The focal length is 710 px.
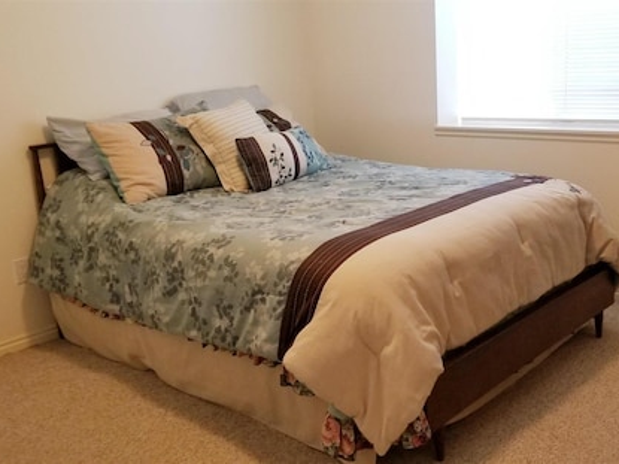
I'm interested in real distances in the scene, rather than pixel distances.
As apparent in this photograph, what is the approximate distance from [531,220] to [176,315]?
123 cm

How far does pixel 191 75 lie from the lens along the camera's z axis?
3658 mm

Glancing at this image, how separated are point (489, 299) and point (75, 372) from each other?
171cm

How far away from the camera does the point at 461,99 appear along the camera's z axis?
12.5ft

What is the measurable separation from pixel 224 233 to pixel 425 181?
0.97 metres

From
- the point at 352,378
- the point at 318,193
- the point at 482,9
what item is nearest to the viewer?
the point at 352,378

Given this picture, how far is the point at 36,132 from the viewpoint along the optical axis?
3130 mm

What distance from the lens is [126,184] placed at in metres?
2.89

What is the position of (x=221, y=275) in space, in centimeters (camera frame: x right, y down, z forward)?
(-27, 13, 223)

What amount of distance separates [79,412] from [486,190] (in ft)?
5.47

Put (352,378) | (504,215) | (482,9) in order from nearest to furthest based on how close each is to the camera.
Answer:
(352,378) < (504,215) < (482,9)

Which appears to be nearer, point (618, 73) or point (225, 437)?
point (225, 437)

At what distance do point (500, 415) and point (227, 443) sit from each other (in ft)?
2.90

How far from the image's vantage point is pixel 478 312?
207 centimetres

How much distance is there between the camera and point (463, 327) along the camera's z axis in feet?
6.59

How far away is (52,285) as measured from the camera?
9.83 ft

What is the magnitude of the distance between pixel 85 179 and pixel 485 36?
211 centimetres

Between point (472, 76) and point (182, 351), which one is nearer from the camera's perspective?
point (182, 351)

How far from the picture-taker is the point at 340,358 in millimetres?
1809

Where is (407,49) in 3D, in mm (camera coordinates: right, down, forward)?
(528, -975, 3752)

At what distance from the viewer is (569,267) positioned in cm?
248

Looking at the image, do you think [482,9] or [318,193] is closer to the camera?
[318,193]

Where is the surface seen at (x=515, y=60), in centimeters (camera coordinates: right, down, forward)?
(105, -88, 354)
